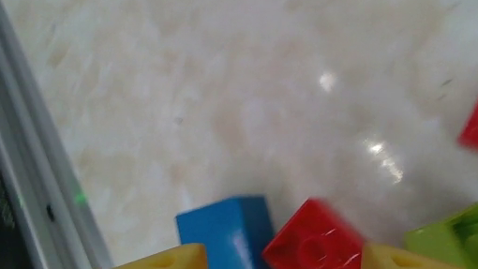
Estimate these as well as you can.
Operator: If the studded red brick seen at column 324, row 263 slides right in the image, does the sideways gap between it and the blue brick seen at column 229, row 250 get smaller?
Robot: no
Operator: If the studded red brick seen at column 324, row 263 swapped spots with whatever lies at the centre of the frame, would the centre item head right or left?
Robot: right
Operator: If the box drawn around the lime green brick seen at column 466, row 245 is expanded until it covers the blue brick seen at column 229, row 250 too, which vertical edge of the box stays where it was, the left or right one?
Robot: right
